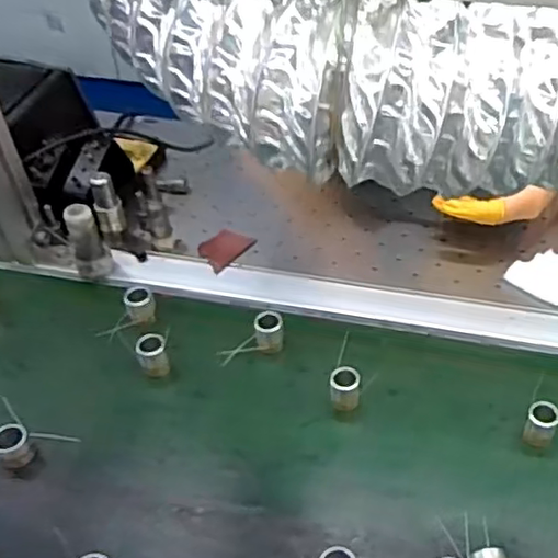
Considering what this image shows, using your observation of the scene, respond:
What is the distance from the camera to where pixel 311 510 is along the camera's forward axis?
0.49 metres

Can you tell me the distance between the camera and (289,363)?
0.58 m

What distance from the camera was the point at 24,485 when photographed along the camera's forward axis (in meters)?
0.52

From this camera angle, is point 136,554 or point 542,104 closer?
point 542,104

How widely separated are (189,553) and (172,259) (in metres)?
0.30

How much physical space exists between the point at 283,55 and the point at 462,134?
0.252 ft

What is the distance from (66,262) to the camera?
0.68 meters

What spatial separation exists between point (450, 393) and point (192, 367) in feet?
0.71

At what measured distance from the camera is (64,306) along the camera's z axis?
0.66m

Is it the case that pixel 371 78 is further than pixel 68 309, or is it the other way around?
pixel 68 309

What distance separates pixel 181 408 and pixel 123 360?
0.232 feet

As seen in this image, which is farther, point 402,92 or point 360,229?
point 360,229

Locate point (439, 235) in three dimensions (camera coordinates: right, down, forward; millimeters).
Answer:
(164, -43, 693)

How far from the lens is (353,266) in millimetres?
665

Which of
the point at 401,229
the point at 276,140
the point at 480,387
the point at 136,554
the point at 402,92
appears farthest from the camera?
the point at 401,229

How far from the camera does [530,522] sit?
459mm

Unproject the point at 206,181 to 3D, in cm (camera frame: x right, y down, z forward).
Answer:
(-7.4, -10.2, 77.3)

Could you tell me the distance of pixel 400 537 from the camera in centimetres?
45.8

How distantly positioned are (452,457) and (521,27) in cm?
32.8

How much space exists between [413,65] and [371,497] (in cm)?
32.4

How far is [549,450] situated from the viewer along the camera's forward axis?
0.50 meters

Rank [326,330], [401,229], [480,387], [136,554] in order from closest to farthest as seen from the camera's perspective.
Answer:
[136,554] → [480,387] → [326,330] → [401,229]

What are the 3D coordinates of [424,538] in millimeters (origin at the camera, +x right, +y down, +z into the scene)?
(101, 180, 455)
